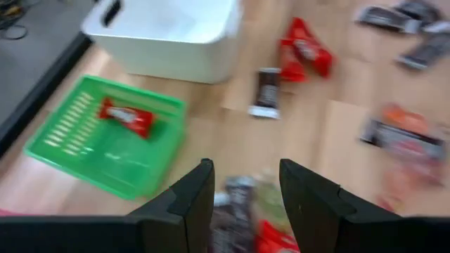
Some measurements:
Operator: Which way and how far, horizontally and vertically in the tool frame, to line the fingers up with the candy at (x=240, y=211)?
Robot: 0.003 m to the right, 0.101 m down.
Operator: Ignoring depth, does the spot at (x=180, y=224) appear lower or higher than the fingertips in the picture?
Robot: Lower.
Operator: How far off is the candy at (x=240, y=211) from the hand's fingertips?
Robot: Approx. 0.135 m.
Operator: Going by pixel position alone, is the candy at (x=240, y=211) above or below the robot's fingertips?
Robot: Below.
